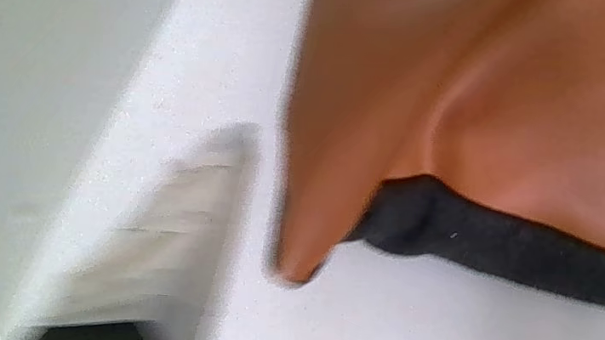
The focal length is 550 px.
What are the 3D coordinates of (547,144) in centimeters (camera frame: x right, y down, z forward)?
(10.3, -1.1, 22.1)

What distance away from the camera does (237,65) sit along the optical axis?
364 mm

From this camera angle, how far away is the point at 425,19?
230 mm

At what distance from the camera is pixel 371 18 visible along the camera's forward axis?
0.825 ft

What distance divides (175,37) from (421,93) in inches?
7.51

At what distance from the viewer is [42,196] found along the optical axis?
27.2 centimetres

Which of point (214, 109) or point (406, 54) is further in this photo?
point (214, 109)

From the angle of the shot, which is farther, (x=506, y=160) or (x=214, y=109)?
(x=214, y=109)

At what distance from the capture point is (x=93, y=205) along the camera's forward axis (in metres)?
0.31

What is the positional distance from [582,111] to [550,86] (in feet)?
0.06

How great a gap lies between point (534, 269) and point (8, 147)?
0.773 feet

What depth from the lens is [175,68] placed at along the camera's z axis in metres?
0.35

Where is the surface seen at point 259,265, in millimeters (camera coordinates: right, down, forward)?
(-21, 50, 296)

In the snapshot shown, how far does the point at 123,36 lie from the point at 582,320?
0.924 feet

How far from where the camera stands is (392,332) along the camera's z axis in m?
0.28

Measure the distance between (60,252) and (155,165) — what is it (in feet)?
0.22

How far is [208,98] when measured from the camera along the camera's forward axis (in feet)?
1.16

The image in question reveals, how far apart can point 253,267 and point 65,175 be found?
99mm

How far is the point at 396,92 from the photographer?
8.47 inches

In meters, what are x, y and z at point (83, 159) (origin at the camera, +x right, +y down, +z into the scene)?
(-0.106, -0.005, 0.295)
